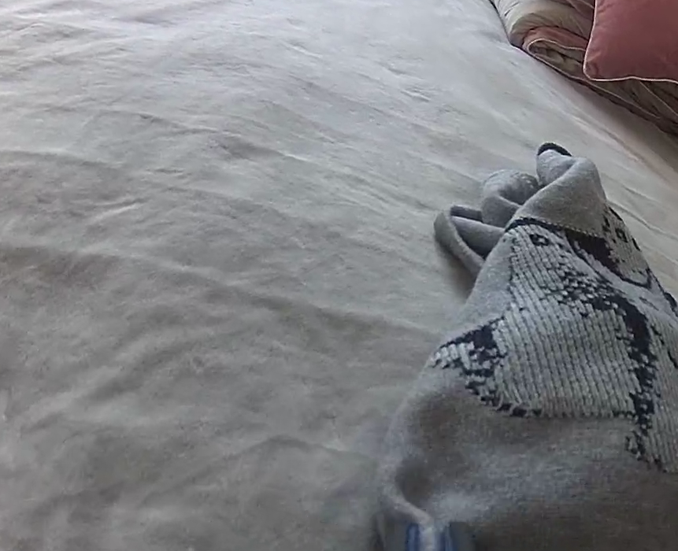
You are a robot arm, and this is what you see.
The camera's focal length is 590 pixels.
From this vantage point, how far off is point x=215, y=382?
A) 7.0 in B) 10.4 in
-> A
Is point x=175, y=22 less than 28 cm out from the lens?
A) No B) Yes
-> A
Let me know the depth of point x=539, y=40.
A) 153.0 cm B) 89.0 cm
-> B
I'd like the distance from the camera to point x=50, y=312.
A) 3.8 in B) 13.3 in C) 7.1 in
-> C
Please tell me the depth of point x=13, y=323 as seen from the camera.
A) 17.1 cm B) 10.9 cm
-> A
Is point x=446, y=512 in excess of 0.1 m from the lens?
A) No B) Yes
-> B
